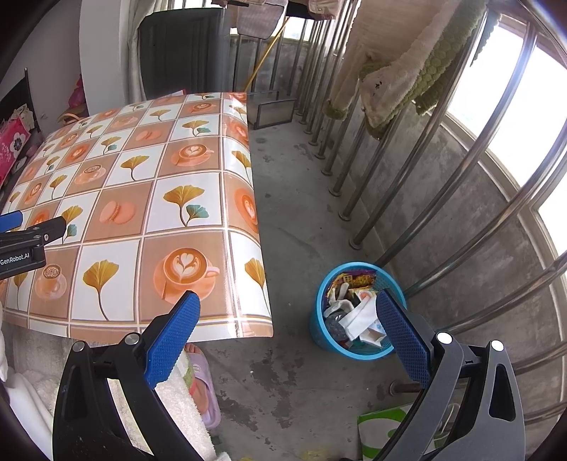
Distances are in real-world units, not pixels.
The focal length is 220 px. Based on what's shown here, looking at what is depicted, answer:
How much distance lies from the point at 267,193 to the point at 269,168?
179 mm

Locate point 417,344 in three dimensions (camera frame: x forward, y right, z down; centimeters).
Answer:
(6.3, 4.8, 4.2)

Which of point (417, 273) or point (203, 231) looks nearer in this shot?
point (203, 231)

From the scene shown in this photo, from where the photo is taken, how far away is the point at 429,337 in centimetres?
6.4

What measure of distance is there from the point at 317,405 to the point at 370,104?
0.918 meters

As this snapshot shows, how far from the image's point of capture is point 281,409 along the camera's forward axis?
44.9 centimetres

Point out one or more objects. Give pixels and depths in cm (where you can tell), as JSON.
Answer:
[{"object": "blue mesh plastic bin", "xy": [354, 312]}, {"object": "table", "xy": [117, 255], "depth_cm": 18.3}]

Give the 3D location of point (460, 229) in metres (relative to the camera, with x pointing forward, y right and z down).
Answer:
(0.499, 0.509, -0.011)

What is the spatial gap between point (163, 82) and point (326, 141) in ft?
3.250

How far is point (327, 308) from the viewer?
506 mm

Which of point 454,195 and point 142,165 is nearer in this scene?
point 142,165

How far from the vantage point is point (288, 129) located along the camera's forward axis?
52.38 inches

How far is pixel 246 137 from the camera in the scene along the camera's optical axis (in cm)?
40.0

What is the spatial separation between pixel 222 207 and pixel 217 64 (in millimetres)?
1088

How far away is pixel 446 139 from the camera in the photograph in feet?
1.667

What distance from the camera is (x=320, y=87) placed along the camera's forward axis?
1.109m

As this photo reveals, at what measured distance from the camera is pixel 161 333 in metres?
0.068

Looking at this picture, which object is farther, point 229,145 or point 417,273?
point 417,273
